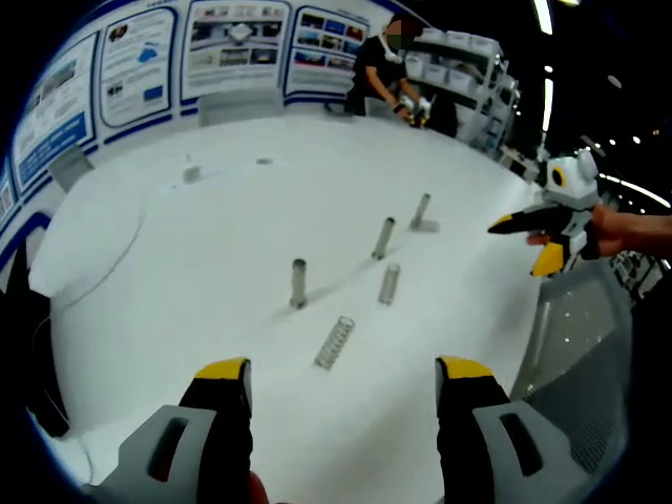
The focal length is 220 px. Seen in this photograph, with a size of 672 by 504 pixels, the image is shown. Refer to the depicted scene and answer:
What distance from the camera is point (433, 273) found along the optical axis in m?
0.28

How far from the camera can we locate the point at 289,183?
15.51 inches

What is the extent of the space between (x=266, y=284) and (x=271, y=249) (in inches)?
2.12

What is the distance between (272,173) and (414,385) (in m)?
0.43

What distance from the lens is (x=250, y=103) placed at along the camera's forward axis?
2.607 ft

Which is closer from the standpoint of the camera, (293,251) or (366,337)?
(366,337)

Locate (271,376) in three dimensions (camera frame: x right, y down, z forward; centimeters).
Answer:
(-5.7, 10.0, 16.2)

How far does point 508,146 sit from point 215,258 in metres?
6.20

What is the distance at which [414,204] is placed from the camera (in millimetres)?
412

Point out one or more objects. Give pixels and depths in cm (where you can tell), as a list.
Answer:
- pins (299, 285): 19.0 cm
- person (378, 63)

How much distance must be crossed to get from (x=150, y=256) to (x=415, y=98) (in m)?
1.78

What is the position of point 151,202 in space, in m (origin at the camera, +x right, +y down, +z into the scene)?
(-0.354, -0.103, 0.300)

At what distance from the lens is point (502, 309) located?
0.25 m

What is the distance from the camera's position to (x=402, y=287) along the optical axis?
0.26 meters

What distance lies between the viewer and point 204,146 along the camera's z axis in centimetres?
52.0

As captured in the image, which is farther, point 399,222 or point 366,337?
point 399,222

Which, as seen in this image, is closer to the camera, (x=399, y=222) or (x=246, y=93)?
(x=399, y=222)

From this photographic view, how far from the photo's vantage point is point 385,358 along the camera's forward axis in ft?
0.62
